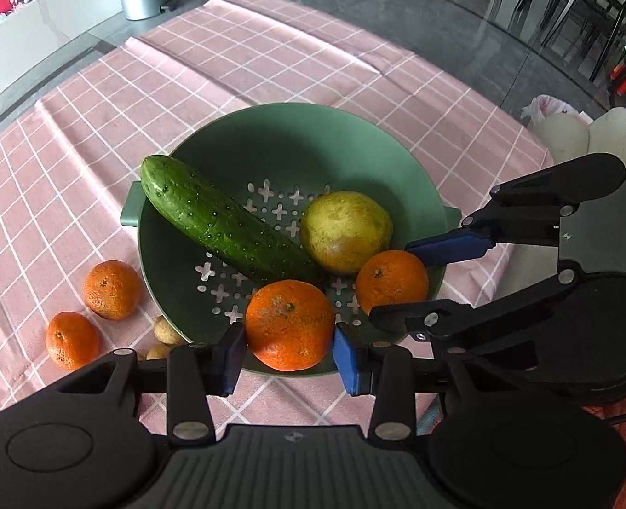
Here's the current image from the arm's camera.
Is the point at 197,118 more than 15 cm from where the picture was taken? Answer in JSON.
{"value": true}
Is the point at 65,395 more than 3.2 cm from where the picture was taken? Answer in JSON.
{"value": true}
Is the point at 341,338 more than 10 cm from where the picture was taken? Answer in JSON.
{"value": true}
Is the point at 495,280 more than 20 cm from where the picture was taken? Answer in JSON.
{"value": true}
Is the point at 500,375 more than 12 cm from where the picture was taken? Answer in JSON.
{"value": false}
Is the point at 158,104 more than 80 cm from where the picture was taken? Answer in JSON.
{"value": false}
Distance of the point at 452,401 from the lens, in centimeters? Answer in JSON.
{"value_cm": 8}
